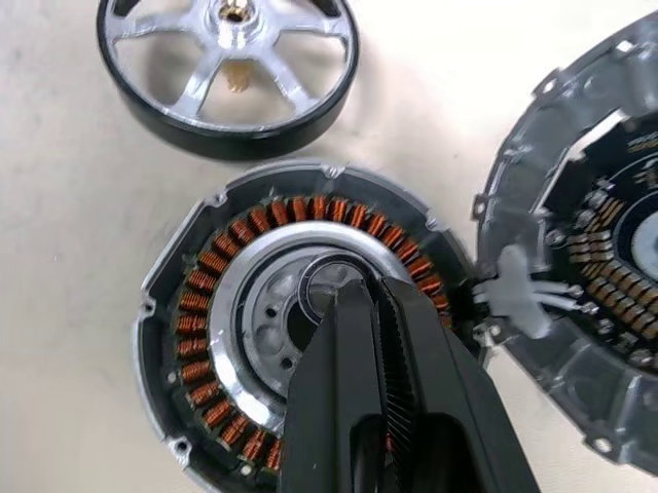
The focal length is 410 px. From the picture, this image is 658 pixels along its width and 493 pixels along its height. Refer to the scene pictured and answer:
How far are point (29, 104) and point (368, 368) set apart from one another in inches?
5.67

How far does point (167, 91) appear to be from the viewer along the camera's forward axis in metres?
0.144

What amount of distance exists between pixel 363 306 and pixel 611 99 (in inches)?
3.06

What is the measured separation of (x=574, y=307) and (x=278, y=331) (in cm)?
7.4

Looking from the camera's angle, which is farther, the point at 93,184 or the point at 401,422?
the point at 93,184

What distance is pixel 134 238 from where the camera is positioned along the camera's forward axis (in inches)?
5.12

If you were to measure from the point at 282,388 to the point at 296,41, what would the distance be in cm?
12.9

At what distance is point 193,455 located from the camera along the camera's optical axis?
95mm

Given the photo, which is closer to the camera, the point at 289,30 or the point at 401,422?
the point at 401,422

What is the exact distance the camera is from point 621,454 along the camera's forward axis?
0.083 metres

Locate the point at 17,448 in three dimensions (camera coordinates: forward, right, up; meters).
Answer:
(0.109, -0.083, -0.056)

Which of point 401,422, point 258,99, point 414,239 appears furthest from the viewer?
point 258,99

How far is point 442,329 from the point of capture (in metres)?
0.069

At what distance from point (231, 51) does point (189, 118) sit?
0.026 metres

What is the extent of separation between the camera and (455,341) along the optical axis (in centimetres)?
6.7

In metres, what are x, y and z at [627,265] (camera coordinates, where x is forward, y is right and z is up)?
(0.094, 0.071, -0.005)

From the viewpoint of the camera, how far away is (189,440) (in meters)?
0.097

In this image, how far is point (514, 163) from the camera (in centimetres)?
10.6

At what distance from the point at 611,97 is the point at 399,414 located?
3.49 inches

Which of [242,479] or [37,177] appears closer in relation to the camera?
[242,479]

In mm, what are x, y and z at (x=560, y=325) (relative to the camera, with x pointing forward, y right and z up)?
(97, 57, -19)

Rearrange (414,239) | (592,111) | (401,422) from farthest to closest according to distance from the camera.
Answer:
(414,239)
(592,111)
(401,422)

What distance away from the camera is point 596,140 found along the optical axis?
0.321 feet
